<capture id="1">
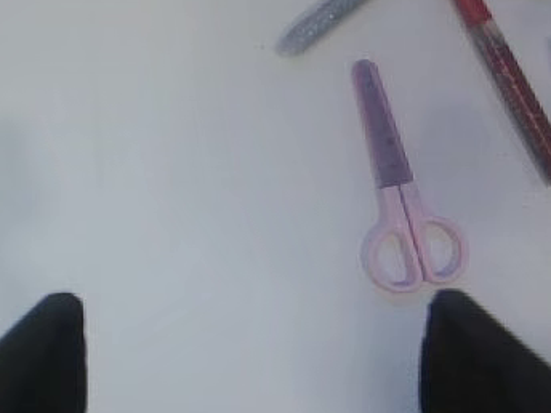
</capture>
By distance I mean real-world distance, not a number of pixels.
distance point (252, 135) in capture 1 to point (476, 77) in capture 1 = 0.129 m.
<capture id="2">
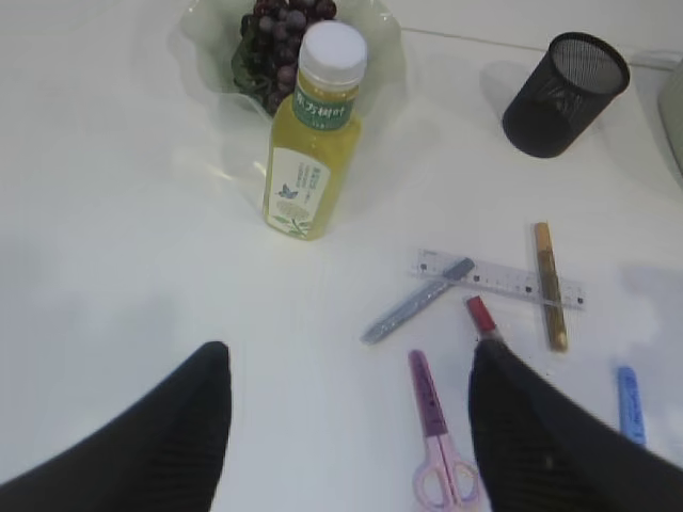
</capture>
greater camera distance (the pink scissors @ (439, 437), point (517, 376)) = The pink scissors @ (439, 437).
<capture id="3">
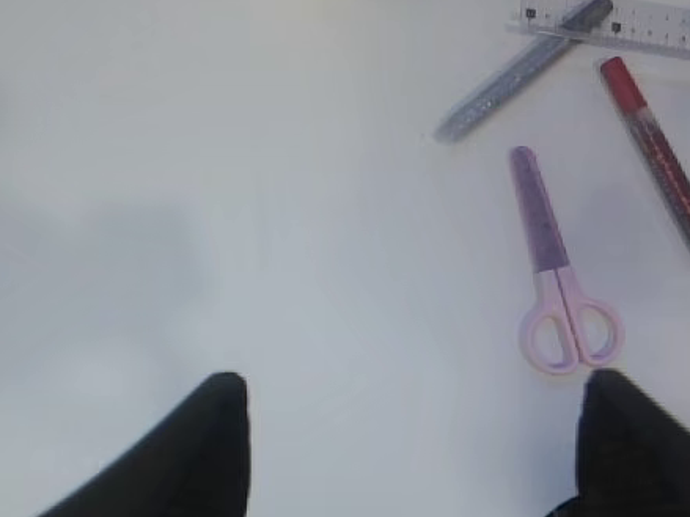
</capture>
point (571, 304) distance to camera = 0.400 m.
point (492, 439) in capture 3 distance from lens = 0.388 m.
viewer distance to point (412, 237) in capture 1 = 0.410 m.
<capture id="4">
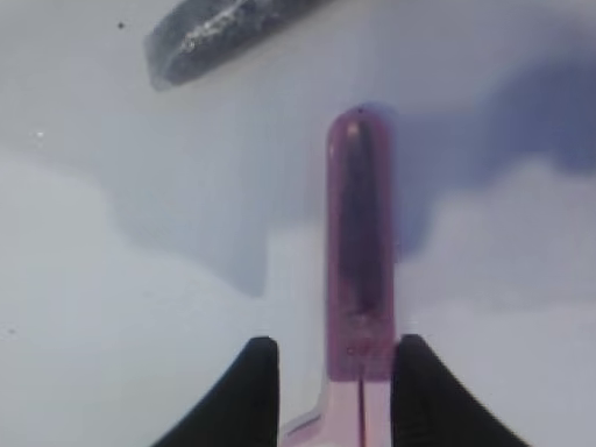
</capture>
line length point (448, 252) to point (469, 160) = 0.024 m.
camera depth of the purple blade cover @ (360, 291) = 0.142 m.
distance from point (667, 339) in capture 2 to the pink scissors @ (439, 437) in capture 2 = 0.251 m.
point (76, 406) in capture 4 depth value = 0.168 m.
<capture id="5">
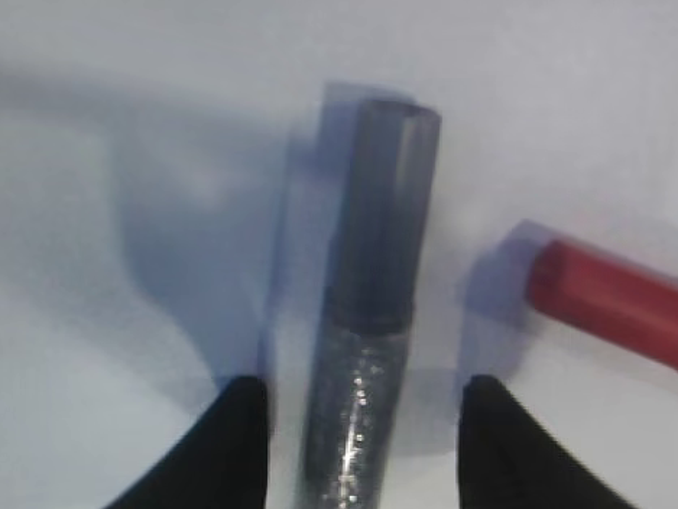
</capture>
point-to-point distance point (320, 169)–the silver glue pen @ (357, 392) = 0.034 m.
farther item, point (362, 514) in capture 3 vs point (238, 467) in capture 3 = Point (362, 514) in capture 3.
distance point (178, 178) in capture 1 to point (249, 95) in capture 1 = 0.058 m.
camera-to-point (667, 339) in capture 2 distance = 0.495 m.
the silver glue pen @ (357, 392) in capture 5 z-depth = 0.109 m.
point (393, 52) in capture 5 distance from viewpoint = 0.097 m.
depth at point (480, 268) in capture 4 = 0.139 m.
